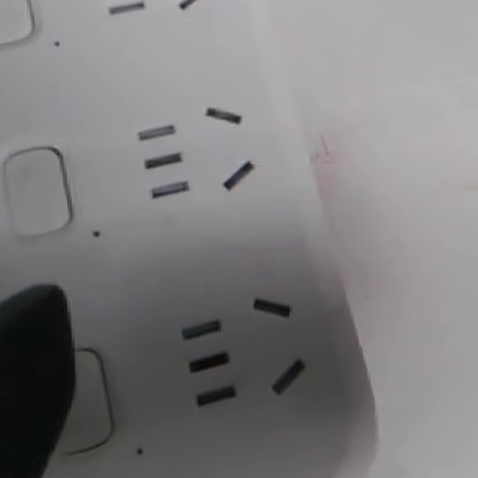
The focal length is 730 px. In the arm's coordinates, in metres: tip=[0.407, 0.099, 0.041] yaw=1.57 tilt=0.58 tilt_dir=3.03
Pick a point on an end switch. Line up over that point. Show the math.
End switch: pixel (94, 405)
Spot straight below the gripper: (317, 372)
Gap right in the image ≈ -0.040 m
Gap up in the image ≈ -0.006 m
Image right, in the arm's axes = (cos(yaw), sin(yaw)) = (cos(1.57), sin(1.57)) = (0.001, 1.000)
Image up, in the arm's axes = (-sin(yaw), cos(yaw)) = (-1.000, 0.001)
Move = gap right * image right + gap up * image up = -0.040 * (0.001, 1.000) + (-0.006) * (-1.000, 0.001) = (0.006, -0.040) m
Goal = tip + move = (0.407, 0.099) + (0.006, -0.040) = (0.413, 0.059) m
Length of the move = sqrt(0.006^2 + (-0.040)^2) = 0.040 m
Lined up before the move (within 0.02 m)? 0.040 >= 0.02, so no
